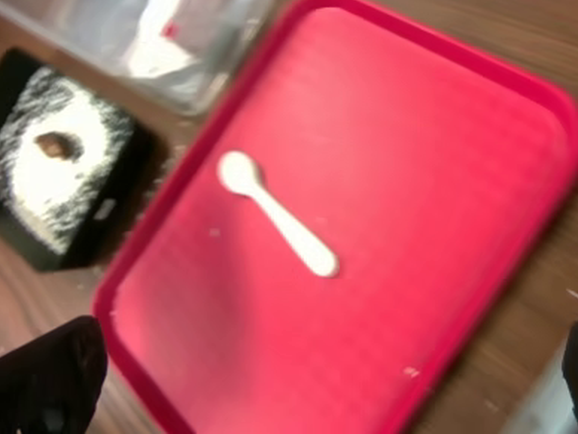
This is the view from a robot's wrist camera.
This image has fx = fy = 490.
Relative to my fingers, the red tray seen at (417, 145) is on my right.
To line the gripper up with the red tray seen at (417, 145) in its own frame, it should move 7 cm to the right and 8 cm down.
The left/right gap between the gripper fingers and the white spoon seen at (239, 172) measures 9 cm to the left.
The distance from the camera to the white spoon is 45 cm.
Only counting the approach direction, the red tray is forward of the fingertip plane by 30 cm.
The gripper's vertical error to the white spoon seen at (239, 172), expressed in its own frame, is 12 cm down.
